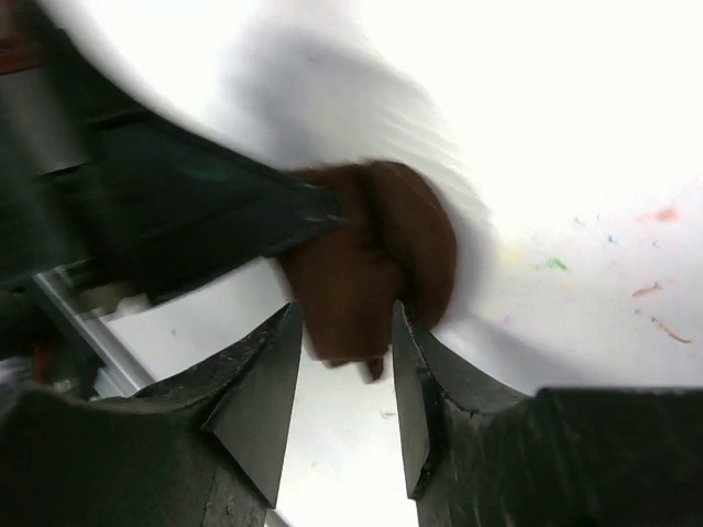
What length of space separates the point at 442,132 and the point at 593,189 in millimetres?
63

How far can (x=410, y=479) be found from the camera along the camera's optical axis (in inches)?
3.56

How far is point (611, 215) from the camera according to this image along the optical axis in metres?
0.152

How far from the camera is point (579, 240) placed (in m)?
0.159

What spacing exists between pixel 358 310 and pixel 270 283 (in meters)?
0.083

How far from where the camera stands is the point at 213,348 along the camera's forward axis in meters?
0.274

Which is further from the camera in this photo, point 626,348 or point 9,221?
point 626,348

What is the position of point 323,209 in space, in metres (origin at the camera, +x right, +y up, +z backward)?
(-0.011, 0.022, -0.181)

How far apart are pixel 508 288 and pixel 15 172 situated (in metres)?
0.170

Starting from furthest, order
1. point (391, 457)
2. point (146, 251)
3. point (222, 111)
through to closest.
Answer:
point (222, 111) > point (391, 457) > point (146, 251)

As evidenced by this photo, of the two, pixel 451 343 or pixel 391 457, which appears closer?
pixel 451 343

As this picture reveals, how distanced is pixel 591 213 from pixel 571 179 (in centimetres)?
1.4

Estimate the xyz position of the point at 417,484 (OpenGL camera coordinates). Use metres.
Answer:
(0.012, -0.041, -0.080)

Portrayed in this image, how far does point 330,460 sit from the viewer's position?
0.236 meters

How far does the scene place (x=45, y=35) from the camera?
0.413 feet

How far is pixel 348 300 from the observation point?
0.574 feet

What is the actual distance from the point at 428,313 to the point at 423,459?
0.108m

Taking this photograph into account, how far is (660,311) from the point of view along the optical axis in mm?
148

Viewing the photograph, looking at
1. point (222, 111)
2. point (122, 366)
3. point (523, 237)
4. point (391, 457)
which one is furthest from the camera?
point (122, 366)

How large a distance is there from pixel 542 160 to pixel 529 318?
6.2cm

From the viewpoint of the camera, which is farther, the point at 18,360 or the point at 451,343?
the point at 18,360

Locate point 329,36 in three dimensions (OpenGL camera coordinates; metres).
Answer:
(-0.010, 0.107, -0.202)

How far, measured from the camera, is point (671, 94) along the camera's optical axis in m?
0.138
